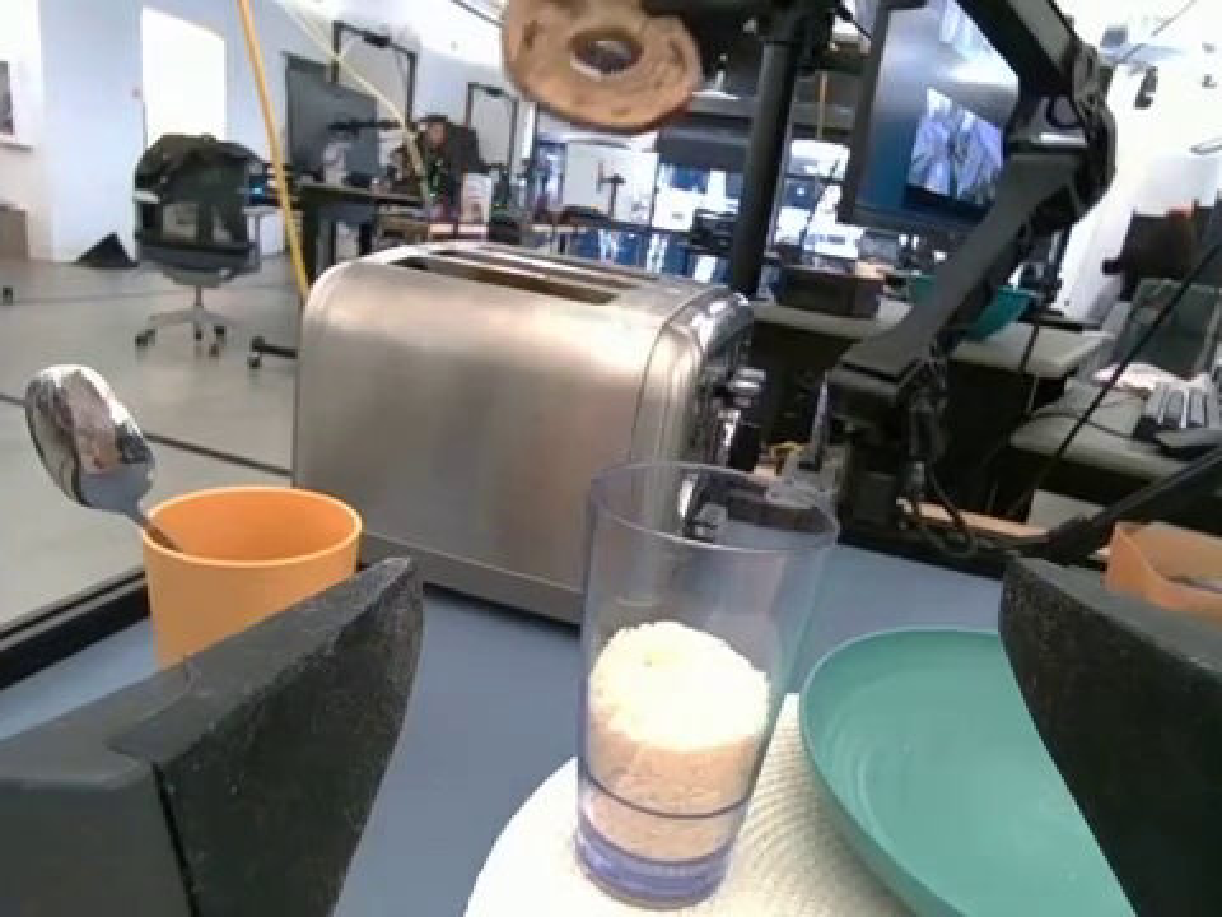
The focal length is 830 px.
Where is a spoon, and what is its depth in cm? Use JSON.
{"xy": [85, 439], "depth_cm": 28.3}
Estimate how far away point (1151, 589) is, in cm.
55.8
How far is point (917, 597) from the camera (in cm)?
63.2
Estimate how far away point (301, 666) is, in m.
0.075
